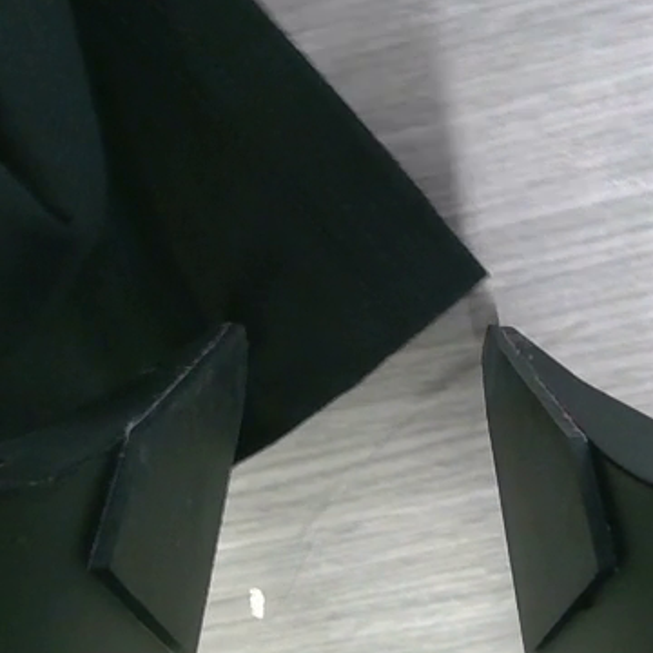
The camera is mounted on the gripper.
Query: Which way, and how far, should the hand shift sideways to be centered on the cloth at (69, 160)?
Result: 0.055 m to the left
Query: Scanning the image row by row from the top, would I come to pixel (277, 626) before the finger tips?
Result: no
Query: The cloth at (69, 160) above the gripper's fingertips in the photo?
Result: yes
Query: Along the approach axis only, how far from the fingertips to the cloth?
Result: 0.019 m
